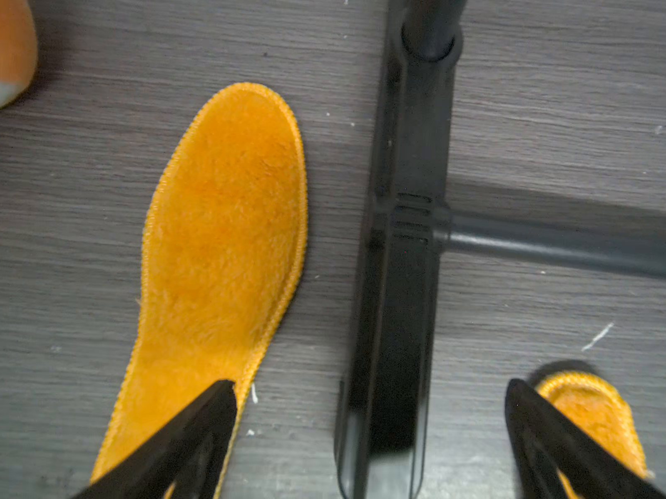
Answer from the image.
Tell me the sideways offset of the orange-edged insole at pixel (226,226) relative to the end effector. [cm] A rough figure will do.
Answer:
7cm left.
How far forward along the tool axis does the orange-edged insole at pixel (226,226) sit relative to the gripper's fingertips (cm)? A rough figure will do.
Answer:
7cm.
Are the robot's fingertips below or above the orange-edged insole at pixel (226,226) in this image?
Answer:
Below.
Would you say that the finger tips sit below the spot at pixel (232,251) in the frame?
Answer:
Yes.
